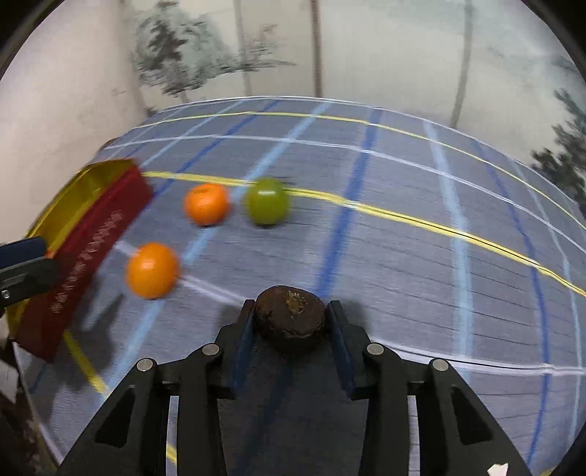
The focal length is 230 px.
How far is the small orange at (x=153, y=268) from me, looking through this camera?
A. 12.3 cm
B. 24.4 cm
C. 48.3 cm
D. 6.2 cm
A

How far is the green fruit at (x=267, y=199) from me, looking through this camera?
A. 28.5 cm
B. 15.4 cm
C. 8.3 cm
B

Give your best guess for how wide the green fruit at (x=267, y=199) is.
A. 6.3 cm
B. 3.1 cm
B

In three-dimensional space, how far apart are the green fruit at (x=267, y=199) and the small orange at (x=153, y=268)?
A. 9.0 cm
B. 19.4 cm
A

